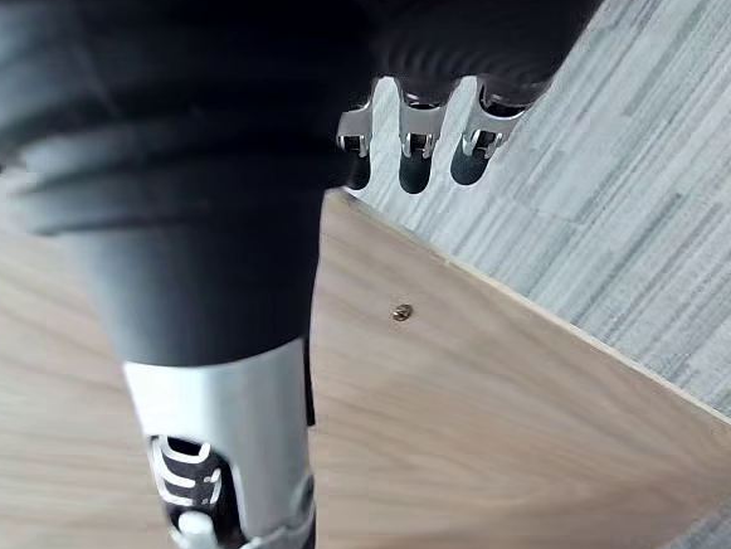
Query: How far would I have to move to get from pixel <701, 29> to pixel <256, 372> in a straight line in inches?
Result: 41.9 inches
Query: Distance from pixel <82, 209> to pixel <184, 506> in inches?
Result: 1.9 inches
Query: For this image, is the camera closer to pixel <520, 246> or not, when compared with pixel <712, 339>? Write 1 for yes and 0 for no.
Result: 0
Query: How far does the camera sit from pixel <701, 29> in inches?
Result: 28.6 inches
Query: For this image, determine the depth of pixel <653, 305>. Report lengths in inches.
Result: 25.1 inches
Query: Find the depth of pixel <256, 372>. Report lengths in inches.
Result: 2.4 inches
